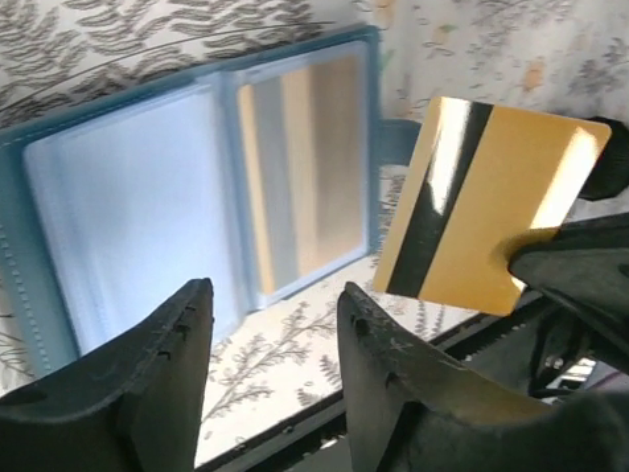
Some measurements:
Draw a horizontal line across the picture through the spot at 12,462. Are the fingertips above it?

yes

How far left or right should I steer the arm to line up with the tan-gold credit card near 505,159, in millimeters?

73 mm to the right

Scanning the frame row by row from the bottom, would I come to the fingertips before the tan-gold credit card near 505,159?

yes

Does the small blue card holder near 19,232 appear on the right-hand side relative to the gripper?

no

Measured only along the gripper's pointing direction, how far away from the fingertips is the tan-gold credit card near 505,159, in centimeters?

4.7 cm

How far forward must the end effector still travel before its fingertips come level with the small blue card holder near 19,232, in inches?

0.4 in

